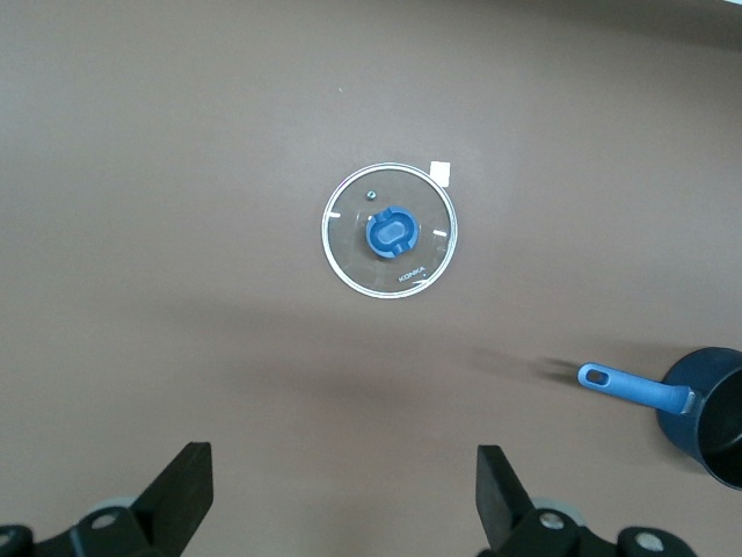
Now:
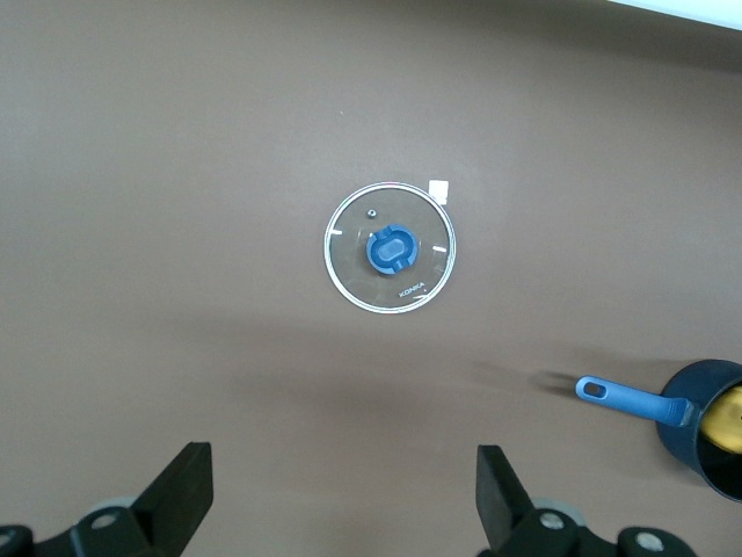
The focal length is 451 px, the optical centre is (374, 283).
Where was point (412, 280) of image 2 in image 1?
[411, 264]
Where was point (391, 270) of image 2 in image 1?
[390, 254]
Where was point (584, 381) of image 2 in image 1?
[587, 368]
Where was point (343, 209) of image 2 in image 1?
[342, 190]
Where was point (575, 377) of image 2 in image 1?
[577, 364]
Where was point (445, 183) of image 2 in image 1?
[447, 165]
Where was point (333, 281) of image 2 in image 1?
[331, 265]
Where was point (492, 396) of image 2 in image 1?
[492, 383]
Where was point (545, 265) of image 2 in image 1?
[548, 250]
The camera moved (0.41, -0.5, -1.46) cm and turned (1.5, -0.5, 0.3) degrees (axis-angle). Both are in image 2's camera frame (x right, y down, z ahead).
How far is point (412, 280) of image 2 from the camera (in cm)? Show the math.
In image 1: (411, 264)
Lens distortion: small
With the camera's turn undone = (411, 264) rotated by (-1.5, 0.5, -0.3) degrees = (415, 276)
Parallax in y = 276 - 280 = -4 px, too small to triangulate
Depth by eye ≈ 59.7 cm
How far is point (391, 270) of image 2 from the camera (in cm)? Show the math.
In image 1: (390, 254)
Lens distortion: small
With the camera's turn undone = (390, 254) rotated by (-1.5, 0.5, -0.3) degrees = (394, 266)
Parallax in y = 266 - 270 = -4 px, too small to triangulate
Depth by eye ≈ 54.4 cm
